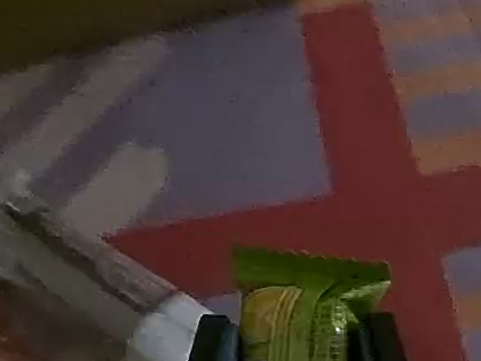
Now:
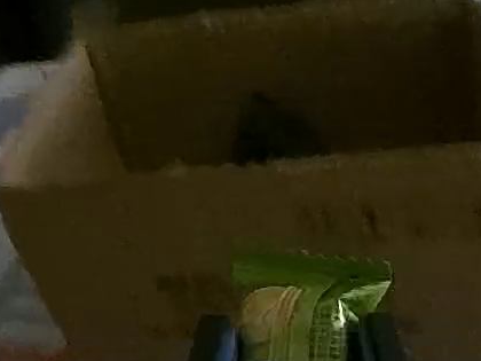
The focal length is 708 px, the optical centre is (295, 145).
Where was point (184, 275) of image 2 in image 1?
out of view
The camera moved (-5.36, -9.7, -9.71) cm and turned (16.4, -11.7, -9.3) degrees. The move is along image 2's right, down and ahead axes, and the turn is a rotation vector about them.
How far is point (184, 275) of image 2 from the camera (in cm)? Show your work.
Same point in image 1: out of view, so can't triangulate
Estimated depth ≈ 30.8 cm
